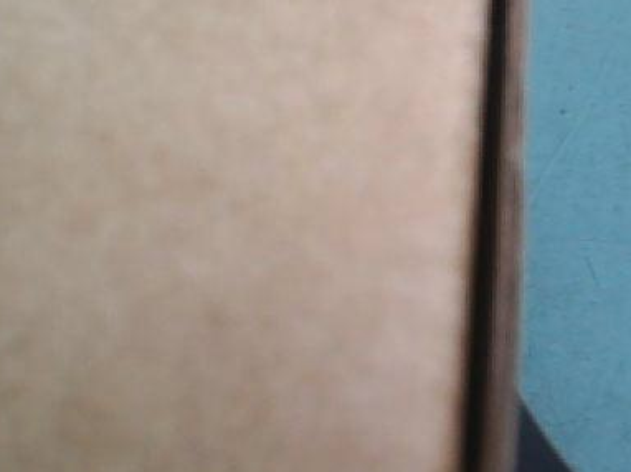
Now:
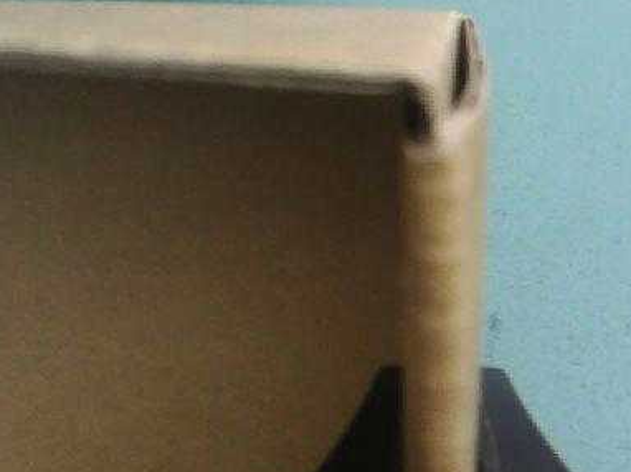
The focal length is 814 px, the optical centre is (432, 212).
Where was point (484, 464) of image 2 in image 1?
on the gripper
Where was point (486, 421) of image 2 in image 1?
on the gripper
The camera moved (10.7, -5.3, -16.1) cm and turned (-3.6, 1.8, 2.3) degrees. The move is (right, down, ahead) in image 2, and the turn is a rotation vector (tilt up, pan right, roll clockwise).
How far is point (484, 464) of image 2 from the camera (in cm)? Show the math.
Same point in image 1: it moves with the camera, so can't triangulate
Estimated depth ~ 9.2 cm
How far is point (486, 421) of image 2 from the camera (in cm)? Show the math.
Same point in image 1: it moves with the camera, so can't triangulate
Estimated depth ~ 10.2 cm
